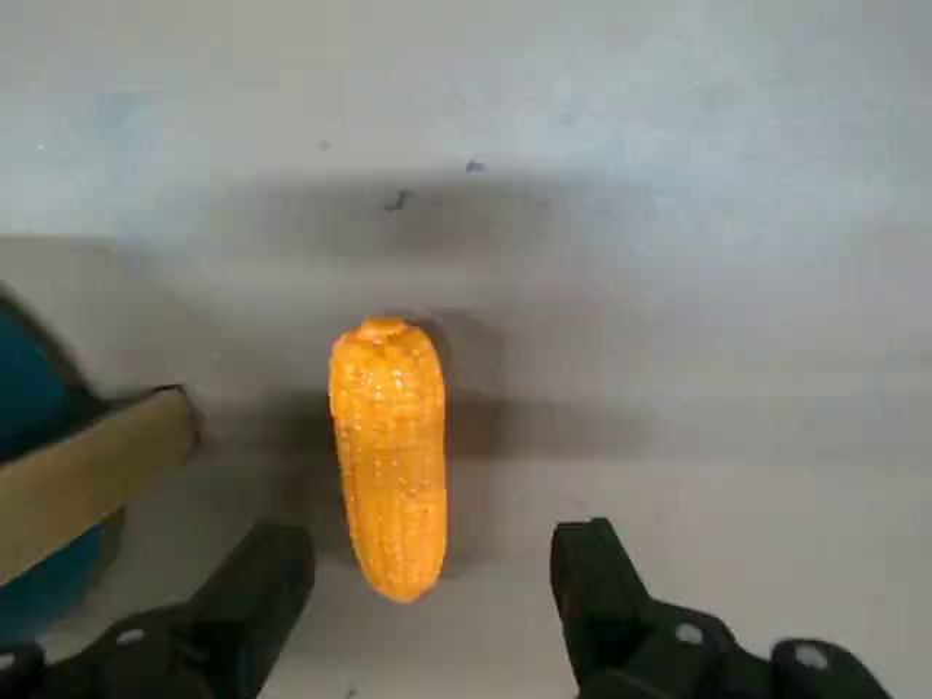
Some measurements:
Grasp planning: width of the corn near 386,379?
a. 4.2 cm
b. 7.1 cm
a.
How far into the scene is the corn near 386,379, counting from the camera?
a. 20.8 cm
b. 42.8 cm
a.
